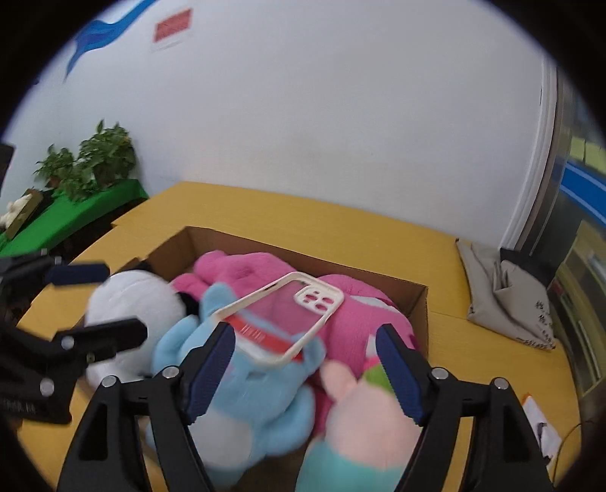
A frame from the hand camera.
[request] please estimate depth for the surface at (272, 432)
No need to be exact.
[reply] About 19 cm
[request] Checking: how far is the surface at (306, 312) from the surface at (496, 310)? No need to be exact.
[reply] About 44 cm
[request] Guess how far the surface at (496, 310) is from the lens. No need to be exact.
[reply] About 38 cm
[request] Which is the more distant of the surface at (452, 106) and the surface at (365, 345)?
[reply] The surface at (452, 106)
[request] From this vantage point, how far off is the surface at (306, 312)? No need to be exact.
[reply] About 26 cm
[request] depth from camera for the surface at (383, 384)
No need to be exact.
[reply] About 17 cm
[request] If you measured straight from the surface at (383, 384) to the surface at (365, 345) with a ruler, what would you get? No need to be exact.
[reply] About 5 cm
